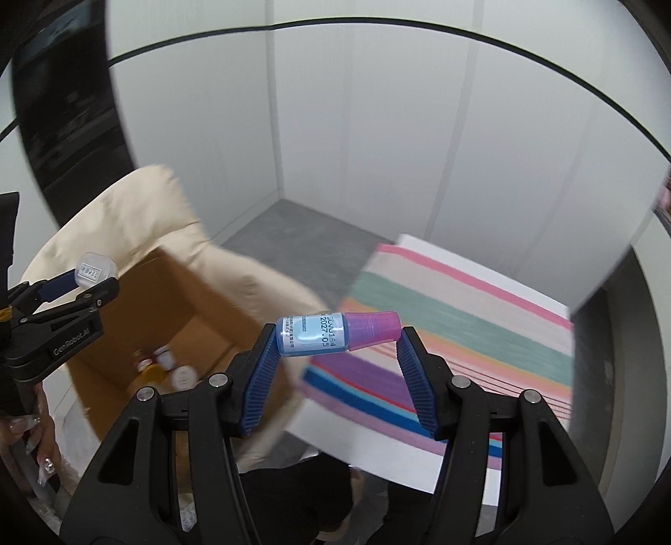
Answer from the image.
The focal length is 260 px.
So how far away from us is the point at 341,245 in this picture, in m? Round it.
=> 1.29 m
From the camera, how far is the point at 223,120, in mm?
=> 925 mm
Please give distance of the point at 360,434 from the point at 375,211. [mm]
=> 1057 mm
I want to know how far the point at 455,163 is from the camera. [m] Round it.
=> 0.87 m
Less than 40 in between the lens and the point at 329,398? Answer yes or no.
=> yes
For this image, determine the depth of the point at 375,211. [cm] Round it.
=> 125 cm
